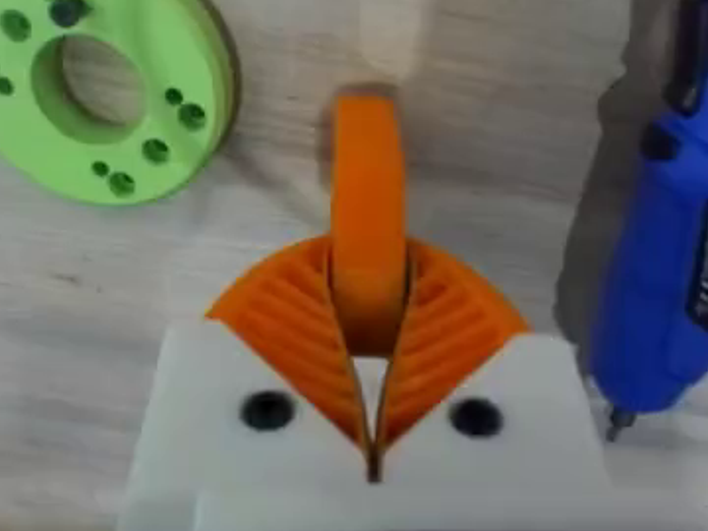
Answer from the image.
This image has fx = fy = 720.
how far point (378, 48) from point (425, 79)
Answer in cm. About 1.9 cm.
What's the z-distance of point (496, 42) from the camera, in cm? About 23.5 cm.
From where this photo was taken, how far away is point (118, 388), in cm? About 33.3 cm.
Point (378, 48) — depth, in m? About 0.239 m.
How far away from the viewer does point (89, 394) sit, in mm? About 337 mm.
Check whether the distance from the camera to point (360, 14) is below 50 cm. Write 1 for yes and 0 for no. 1
